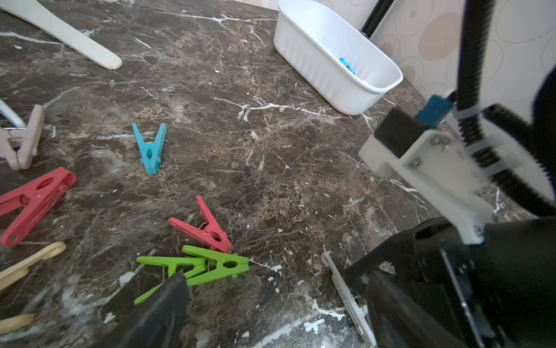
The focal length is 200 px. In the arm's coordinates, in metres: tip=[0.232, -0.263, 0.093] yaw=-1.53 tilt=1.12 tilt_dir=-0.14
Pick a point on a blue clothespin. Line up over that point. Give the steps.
Blue clothespin: at (151, 149)
Spot straight below the gripper: (239, 298)
Gap right in the picture ~ -0.100 m
Gap up in the picture ~ 0.112 m
Picture right, in the arm's axes = (cos(yaw), sin(yaw)) = (cos(-1.53), sin(-1.53)) = (0.041, -0.999)
Picture up, in the arm's axes = (-sin(yaw), cos(yaw)) = (0.999, 0.041)
Move = gap right * picture right + gap up * picture up = -0.100 * (0.041, -0.999) + 0.112 * (0.999, 0.041) = (0.108, 0.104) m
Target = tip + move = (0.232, -0.263) + (0.108, 0.104) = (0.340, -0.159) m
Length of the move = sqrt(0.108**2 + 0.104**2) = 0.150 m
Lined up before moving (within 0.02 m)? 0.150 >= 0.02, so no
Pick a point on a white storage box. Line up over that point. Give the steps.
White storage box: at (305, 48)
Spot straight below the gripper: (239, 298)
Gap right in the picture ~ 0.066 m
Gap up in the picture ~ 0.334 m
Picture right, in the arm's axes = (cos(yaw), sin(yaw)) = (cos(-1.53), sin(-1.53)) = (0.041, -0.999)
Picture up, in the arm's axes = (-sin(yaw), cos(yaw)) = (0.999, 0.041)
Move = gap right * picture right + gap up * picture up = 0.066 * (0.041, -0.999) + 0.334 * (0.999, 0.041) = (0.336, -0.052) m
Target = tip + move = (0.232, -0.263) + (0.336, -0.052) = (0.568, -0.315) m
Length of the move = sqrt(0.336**2 + (-0.052)**2) = 0.340 m
Lined up before moving (within 0.02 m)? 0.340 >= 0.02, so no
